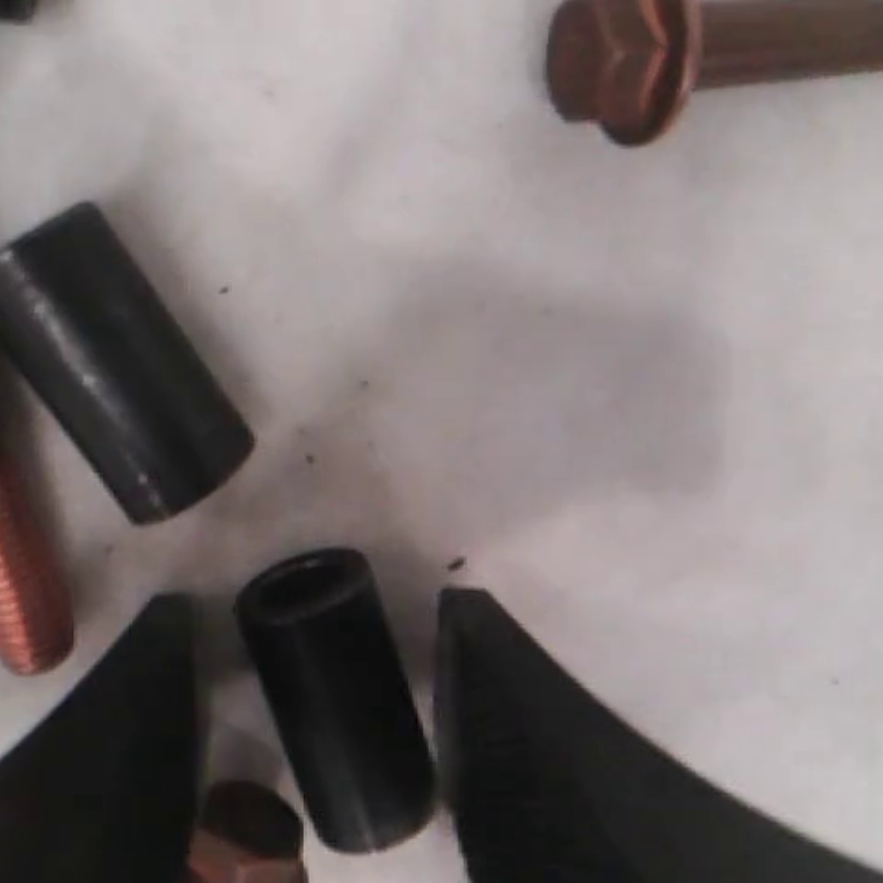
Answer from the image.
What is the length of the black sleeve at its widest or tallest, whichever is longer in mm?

~38 millimeters

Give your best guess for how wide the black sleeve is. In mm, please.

~18 millimeters

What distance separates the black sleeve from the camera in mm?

~113 millimeters

